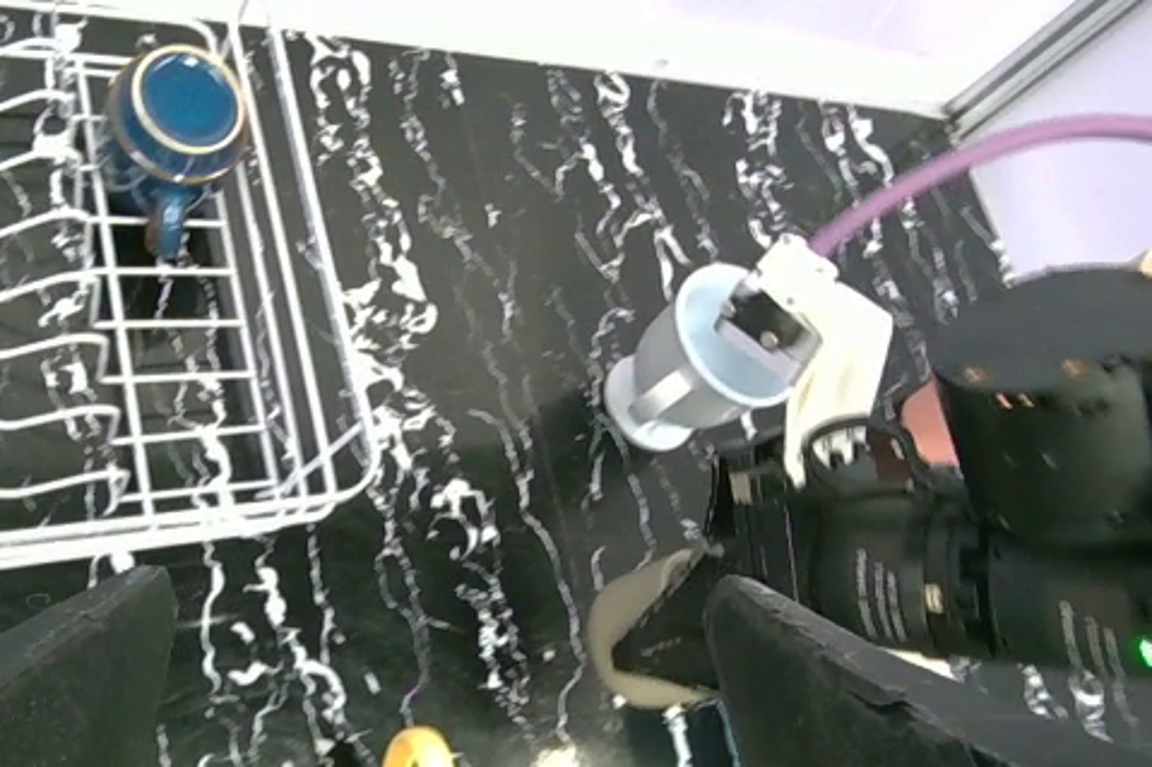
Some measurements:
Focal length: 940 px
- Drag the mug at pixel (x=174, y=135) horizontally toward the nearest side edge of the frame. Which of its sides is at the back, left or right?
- right
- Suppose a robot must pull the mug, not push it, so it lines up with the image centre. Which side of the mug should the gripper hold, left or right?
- right
